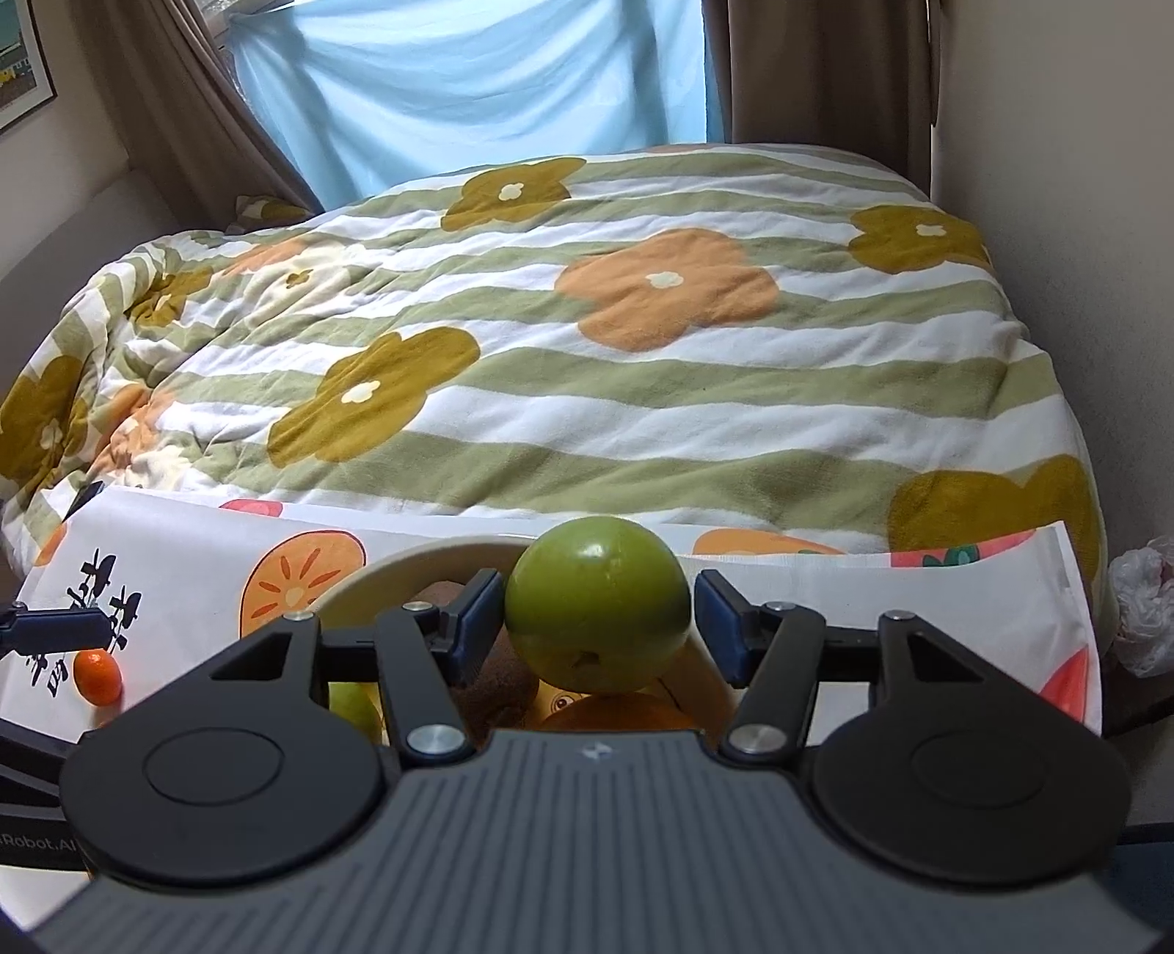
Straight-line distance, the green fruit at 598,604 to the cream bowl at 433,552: 0.109 meters.
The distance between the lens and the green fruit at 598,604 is 0.120 meters.
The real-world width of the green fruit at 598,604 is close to 0.045 meters.
